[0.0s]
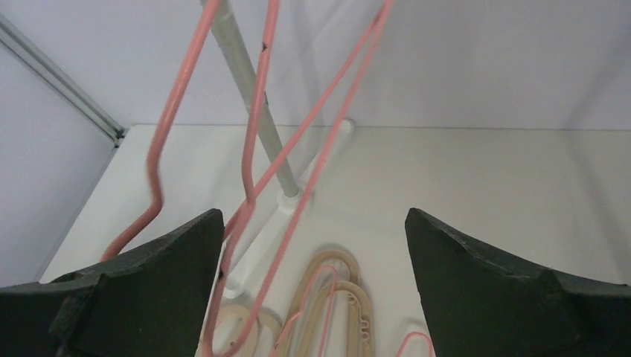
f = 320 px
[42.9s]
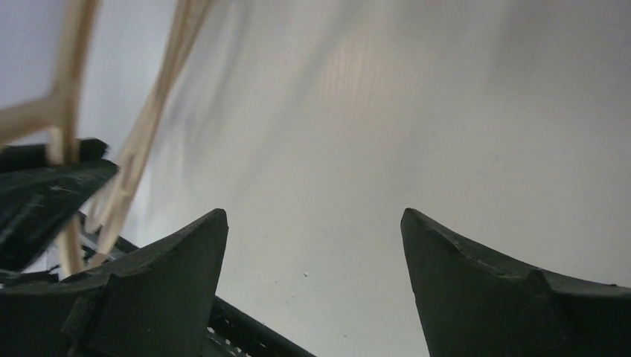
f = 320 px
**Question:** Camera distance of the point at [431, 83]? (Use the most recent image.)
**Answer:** About 9 inches.

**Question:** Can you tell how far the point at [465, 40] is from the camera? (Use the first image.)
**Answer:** It's roughly 17 inches from the lens.

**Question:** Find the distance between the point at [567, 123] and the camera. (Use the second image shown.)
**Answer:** I'd estimate 7 inches.

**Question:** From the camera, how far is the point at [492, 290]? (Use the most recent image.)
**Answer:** It's 3 inches away.

